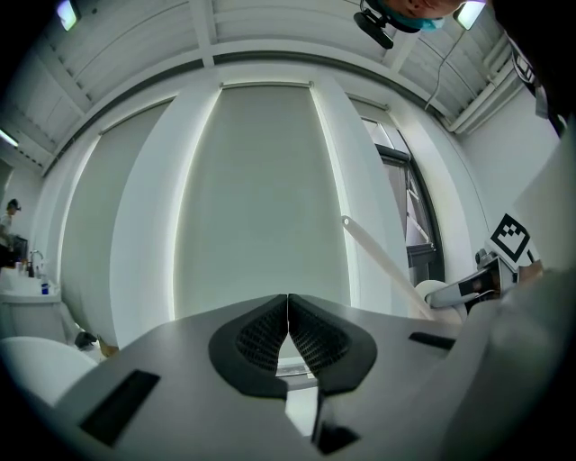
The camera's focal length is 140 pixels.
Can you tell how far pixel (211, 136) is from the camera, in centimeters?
Its depth is about 68.2 centimeters.
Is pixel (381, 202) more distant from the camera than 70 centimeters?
no
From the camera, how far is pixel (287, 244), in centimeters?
57.0 centimeters from the camera.
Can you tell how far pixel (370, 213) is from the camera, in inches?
Approximately 18.8 inches.
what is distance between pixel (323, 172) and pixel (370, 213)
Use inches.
That's roughly 13.2 inches.
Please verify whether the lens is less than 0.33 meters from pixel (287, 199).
no
